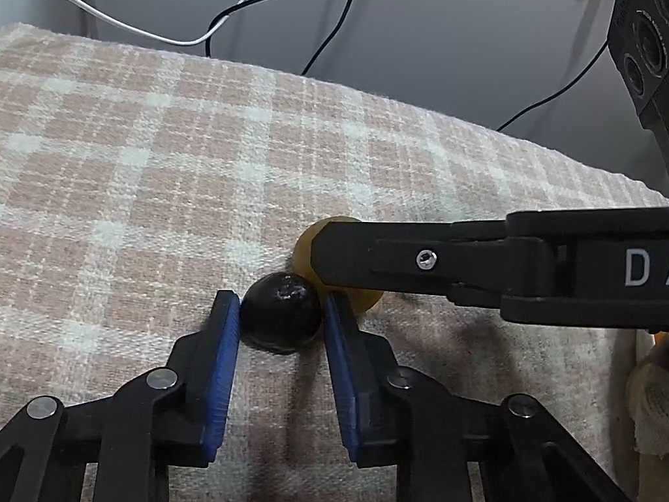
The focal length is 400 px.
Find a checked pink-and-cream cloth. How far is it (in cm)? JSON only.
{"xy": [66, 209], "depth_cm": 13.2}
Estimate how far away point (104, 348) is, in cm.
10.6
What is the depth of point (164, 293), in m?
0.124
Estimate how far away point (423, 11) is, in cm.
34.4
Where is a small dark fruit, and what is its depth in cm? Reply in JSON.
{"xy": [280, 314], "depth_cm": 11.4}
